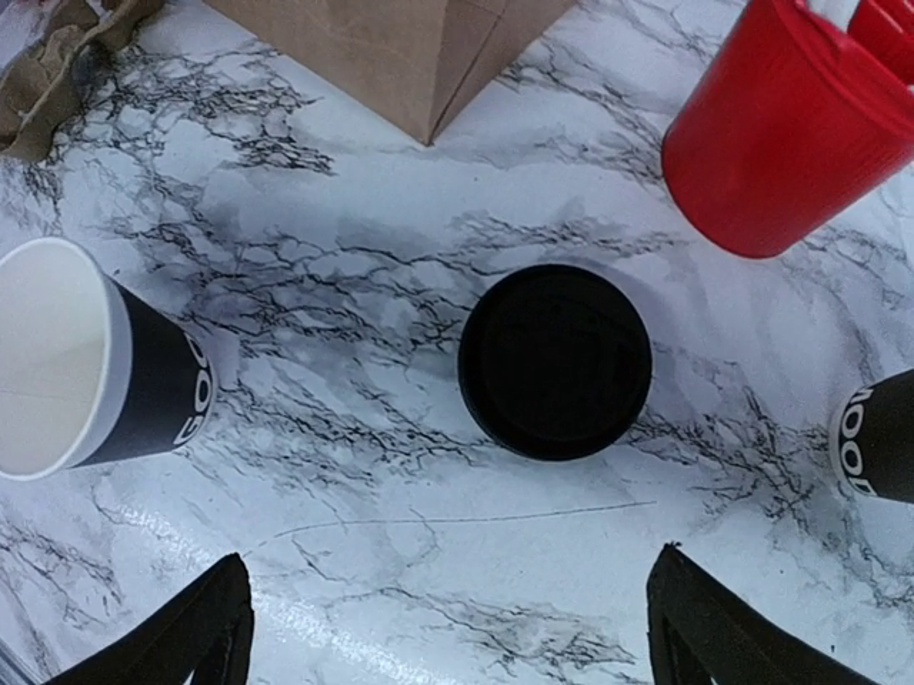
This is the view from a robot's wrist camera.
(1) Determine whether the gripper lies to the right or left of the black lid in image coordinates.
Solution: Left
(2) If the robot picked up the black lid and carried it to the cup, would that object end up farther from the camera or closer to it than where it started?
Solution: Closer
(3) Moving the cup horizontally to reach the black lid: right or left?
Solution: Right
(4) In which vertical direction, as seen in the image, should the gripper move to get closer to the cup?
Solution: Up
